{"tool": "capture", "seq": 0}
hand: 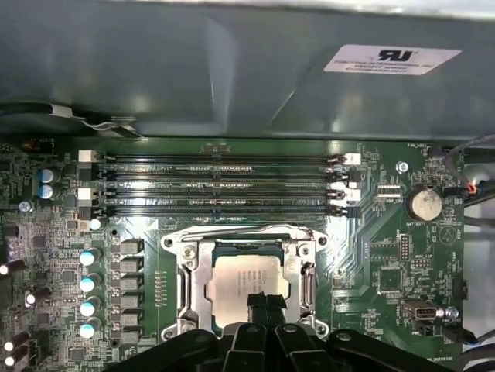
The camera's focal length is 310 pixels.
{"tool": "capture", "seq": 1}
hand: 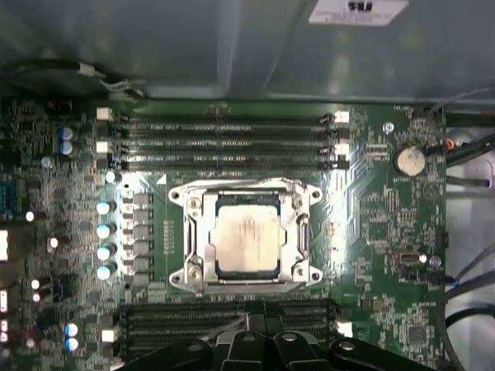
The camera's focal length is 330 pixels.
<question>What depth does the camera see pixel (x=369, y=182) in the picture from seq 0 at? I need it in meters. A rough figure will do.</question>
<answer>0.20 meters</answer>
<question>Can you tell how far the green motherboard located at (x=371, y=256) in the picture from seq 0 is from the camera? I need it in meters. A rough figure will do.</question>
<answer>0.20 meters</answer>
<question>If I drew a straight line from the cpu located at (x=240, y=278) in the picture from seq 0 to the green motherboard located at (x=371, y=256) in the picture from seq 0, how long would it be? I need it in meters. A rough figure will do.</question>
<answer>0.09 meters</answer>
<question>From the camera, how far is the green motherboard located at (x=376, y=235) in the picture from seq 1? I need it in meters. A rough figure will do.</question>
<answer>0.23 meters</answer>
